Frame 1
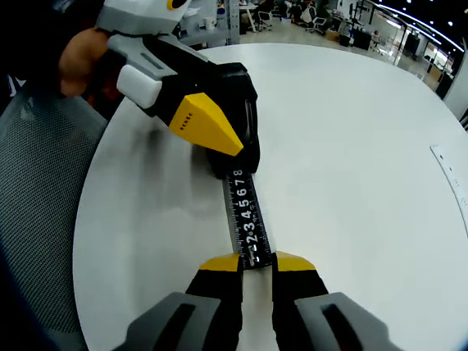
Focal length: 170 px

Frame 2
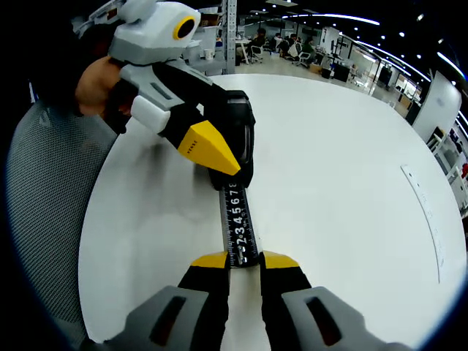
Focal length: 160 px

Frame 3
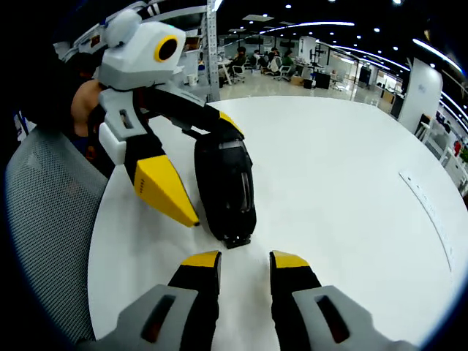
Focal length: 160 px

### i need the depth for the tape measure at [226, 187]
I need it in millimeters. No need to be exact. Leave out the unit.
115

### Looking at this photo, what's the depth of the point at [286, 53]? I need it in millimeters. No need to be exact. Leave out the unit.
3856

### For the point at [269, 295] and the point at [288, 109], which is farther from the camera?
point at [288, 109]

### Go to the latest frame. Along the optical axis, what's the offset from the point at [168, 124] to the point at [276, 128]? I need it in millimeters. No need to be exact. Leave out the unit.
-52

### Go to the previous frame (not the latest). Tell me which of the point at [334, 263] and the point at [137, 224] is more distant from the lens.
point at [137, 224]

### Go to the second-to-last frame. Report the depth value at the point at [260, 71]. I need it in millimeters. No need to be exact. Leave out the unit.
2832

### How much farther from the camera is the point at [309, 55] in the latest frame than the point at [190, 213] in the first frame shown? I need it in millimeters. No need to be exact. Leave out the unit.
3553

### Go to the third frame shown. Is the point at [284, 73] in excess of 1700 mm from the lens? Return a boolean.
True

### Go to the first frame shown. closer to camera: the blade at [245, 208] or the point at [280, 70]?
blade at [245, 208]

